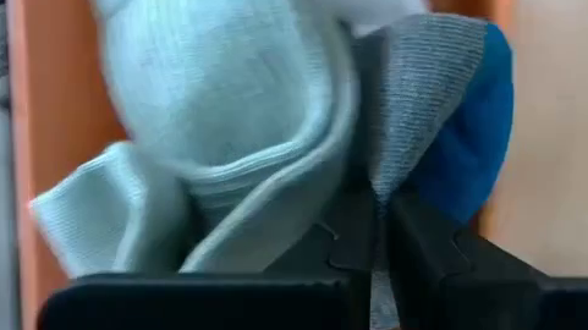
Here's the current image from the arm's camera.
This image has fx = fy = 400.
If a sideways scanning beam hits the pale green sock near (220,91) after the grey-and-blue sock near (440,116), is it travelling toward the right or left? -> left
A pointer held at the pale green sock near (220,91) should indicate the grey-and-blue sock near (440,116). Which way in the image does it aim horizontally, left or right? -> right
